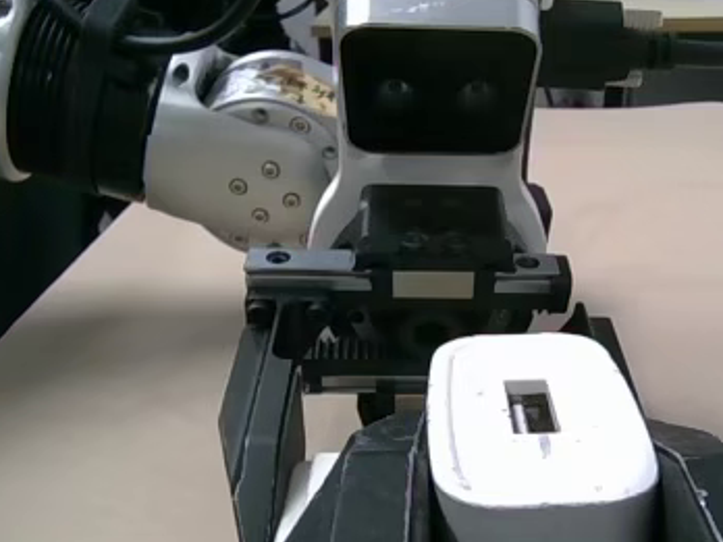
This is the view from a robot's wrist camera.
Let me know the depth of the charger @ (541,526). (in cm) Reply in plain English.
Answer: The charger @ (541,526) sits about 7.0 cm away.
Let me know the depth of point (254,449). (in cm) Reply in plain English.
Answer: Point (254,449) sits about 15.6 cm away.
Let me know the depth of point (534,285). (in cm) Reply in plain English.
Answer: Point (534,285) sits about 18.7 cm away.
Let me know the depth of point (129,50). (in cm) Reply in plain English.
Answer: Point (129,50) sits about 26.6 cm away.
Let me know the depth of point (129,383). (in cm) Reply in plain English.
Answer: Point (129,383) sits about 28.7 cm away.
